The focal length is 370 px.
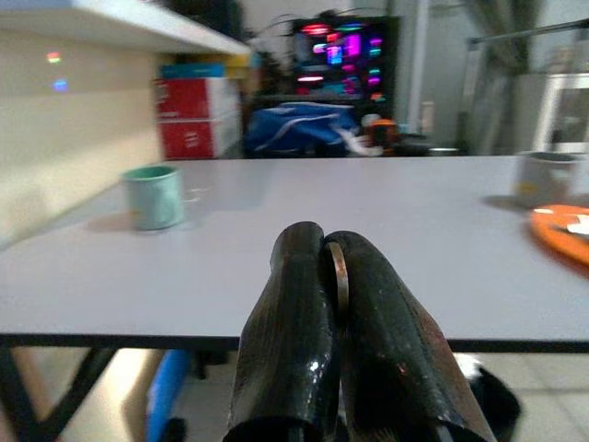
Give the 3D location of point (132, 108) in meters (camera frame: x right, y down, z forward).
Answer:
(-0.371, -0.252, 0.860)

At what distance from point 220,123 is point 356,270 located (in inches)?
40.76

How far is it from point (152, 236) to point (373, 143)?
697 millimetres

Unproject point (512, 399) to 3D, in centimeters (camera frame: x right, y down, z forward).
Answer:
(49.9, 41.2, 83.5)

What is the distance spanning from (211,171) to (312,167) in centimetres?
23.5

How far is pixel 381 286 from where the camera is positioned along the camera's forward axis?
6.8 centimetres

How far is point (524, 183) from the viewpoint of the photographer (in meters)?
0.578

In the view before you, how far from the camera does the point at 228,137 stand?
3.730ft

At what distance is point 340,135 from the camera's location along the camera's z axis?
1016 mm

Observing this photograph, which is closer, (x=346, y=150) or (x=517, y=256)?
(x=517, y=256)

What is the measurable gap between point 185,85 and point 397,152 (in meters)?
0.587

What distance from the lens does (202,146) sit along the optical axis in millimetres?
1012

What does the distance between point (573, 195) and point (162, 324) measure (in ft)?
1.985

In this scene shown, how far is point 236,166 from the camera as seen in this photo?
905 mm

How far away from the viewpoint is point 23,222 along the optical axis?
1.789 ft

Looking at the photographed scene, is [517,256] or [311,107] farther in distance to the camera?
[311,107]

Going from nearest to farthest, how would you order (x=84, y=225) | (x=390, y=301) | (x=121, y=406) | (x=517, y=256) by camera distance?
1. (x=390, y=301)
2. (x=517, y=256)
3. (x=84, y=225)
4. (x=121, y=406)

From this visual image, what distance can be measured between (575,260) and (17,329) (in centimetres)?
58.4

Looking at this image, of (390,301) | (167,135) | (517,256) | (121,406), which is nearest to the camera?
(390,301)

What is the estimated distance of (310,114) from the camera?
1004mm

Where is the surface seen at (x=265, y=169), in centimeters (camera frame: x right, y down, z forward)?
(-6.1, -10.9, 86.2)

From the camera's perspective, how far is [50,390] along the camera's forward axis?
1.752 feet

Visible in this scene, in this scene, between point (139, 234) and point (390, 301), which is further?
point (139, 234)
